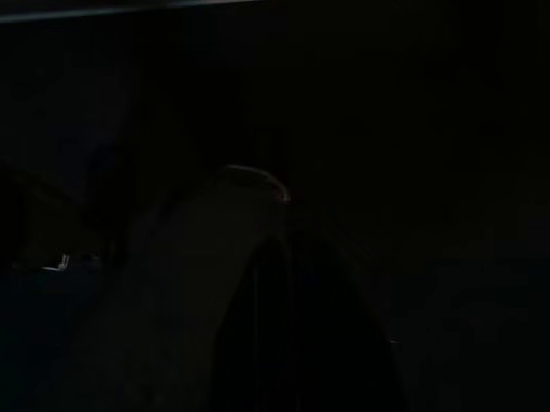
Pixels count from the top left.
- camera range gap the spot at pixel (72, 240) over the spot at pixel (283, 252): 15 in
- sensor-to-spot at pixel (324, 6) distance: 24 in
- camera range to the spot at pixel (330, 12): 24 in
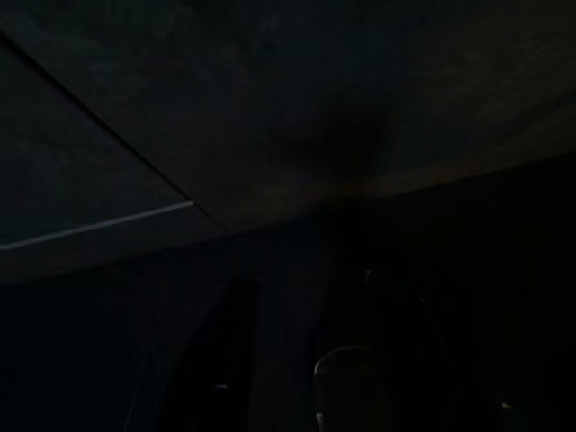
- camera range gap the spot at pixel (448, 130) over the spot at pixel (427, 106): 2 in
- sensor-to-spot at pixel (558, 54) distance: 7 in
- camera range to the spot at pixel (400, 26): 6 in
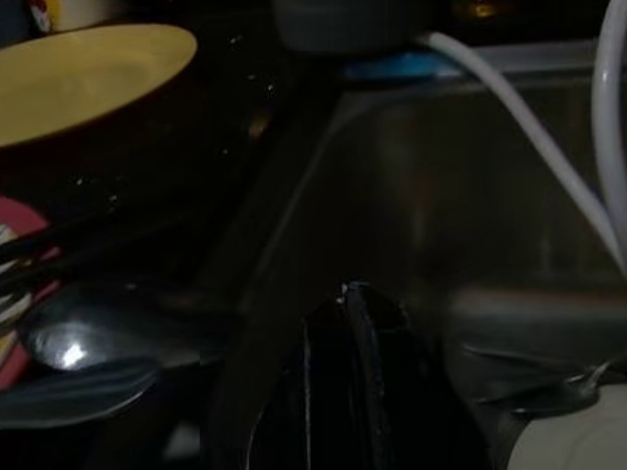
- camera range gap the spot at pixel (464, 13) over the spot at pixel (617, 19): 6 in
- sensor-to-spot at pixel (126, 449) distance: 8 in
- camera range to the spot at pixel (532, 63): 16 in
